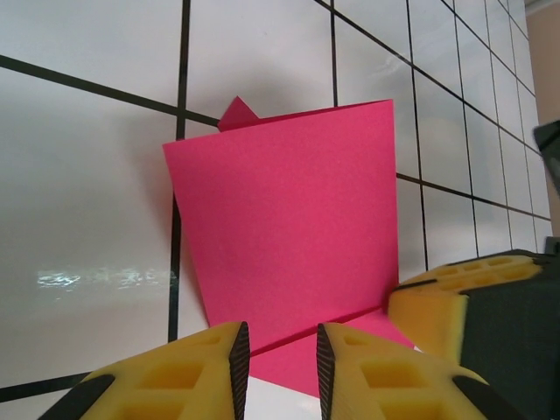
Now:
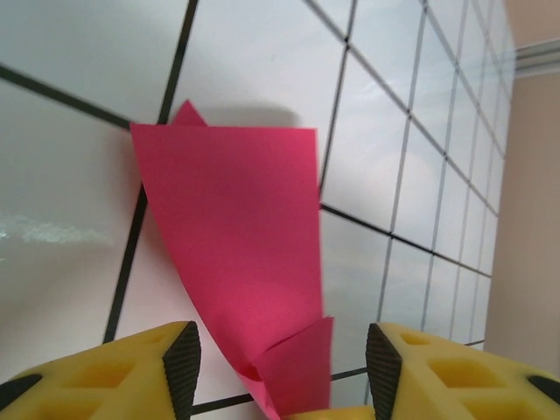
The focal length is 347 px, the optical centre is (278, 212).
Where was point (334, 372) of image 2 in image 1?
hidden
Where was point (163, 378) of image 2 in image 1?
on the gripper
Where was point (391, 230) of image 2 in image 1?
[421, 178]
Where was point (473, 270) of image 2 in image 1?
[527, 214]
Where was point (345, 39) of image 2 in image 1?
[330, 6]
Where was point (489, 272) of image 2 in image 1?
[547, 214]
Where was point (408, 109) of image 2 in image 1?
[410, 61]
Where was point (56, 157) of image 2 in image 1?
[106, 137]
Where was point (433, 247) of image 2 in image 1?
[473, 192]
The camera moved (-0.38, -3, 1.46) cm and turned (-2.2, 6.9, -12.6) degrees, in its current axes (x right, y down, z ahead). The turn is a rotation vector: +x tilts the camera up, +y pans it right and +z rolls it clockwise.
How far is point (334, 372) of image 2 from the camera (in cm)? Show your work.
In image 1: hidden, so can't triangulate
Depth by eye: about 21.8 cm
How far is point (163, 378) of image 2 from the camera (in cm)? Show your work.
In image 1: it moves with the camera, so can't triangulate
Depth by eye: about 6.8 cm
